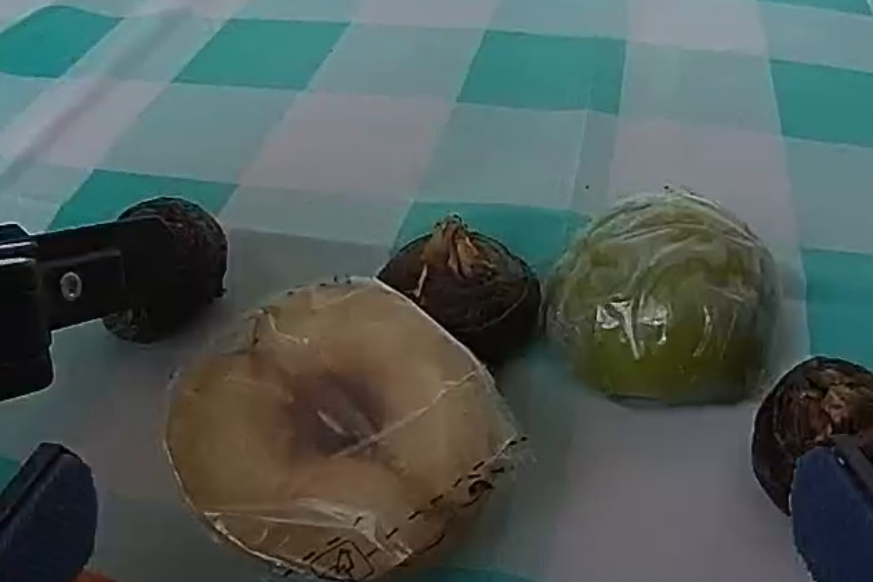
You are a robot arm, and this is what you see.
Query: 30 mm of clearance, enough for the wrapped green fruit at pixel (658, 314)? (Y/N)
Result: N.
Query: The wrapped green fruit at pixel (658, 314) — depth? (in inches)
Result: 6.9 in.
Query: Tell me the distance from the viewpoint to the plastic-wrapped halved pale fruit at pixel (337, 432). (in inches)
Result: 6.0 in.
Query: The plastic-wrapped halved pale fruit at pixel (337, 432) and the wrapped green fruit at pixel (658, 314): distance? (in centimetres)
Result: 7.2 cm.
